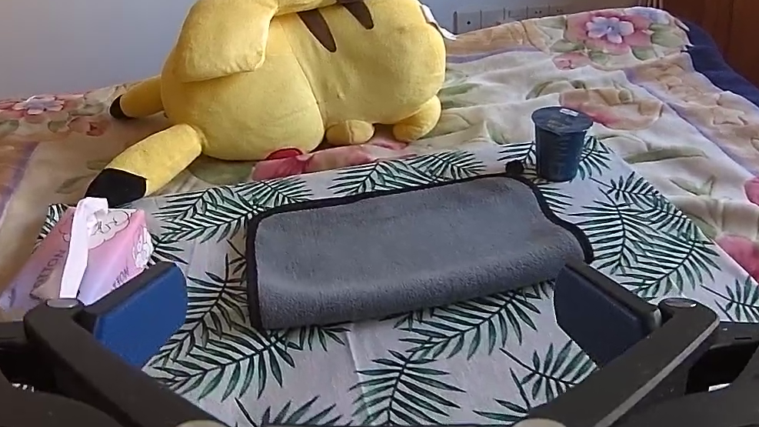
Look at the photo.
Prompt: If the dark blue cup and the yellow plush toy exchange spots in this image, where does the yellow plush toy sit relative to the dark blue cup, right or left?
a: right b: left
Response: a: right

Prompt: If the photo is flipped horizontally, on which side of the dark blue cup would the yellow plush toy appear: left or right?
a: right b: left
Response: a: right

